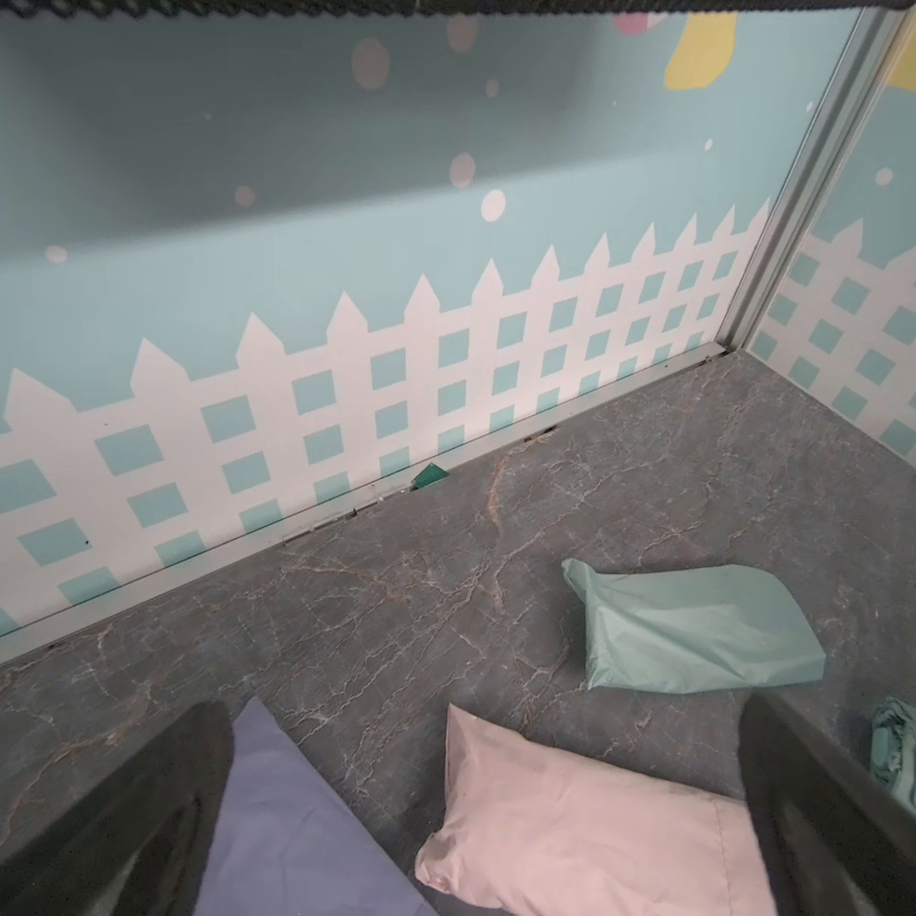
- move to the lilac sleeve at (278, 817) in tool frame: 10 cm to the left, 18 cm down and 9 cm forward.
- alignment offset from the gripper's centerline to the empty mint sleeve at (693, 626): 15 cm to the right and 17 cm down.
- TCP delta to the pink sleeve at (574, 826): 5 cm to the right, 19 cm down and 9 cm forward.
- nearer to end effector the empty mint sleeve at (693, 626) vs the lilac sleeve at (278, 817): The lilac sleeve.
